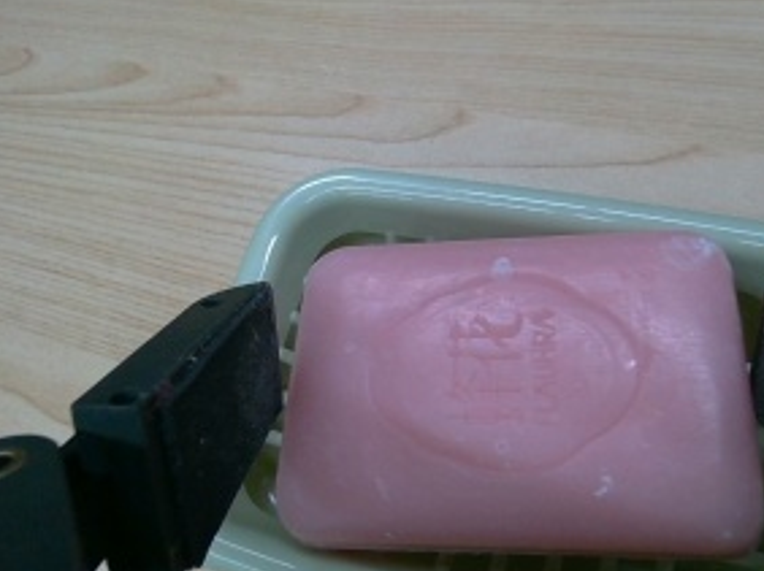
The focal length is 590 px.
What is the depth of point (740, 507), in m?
0.09
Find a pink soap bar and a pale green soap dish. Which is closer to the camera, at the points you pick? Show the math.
Pink soap bar: pixel (518, 409), depth: about 9.3 cm
Pale green soap dish: pixel (356, 207), depth: about 13.4 cm
Compare the depths: 9.3 < 13.4
Closer: pink soap bar
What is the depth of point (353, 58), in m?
0.19
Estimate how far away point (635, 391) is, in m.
0.09
